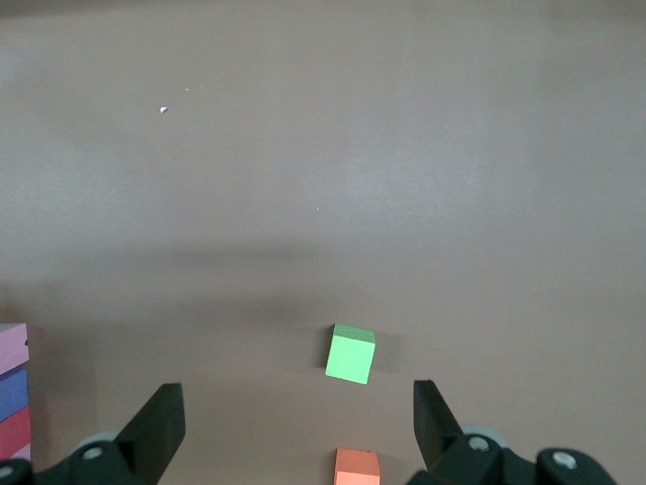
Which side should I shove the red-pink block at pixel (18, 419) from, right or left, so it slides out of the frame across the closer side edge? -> right
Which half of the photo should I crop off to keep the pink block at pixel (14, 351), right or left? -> right
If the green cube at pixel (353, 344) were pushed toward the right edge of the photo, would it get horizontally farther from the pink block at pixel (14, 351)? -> yes
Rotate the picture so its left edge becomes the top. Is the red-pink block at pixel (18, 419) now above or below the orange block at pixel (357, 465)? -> above
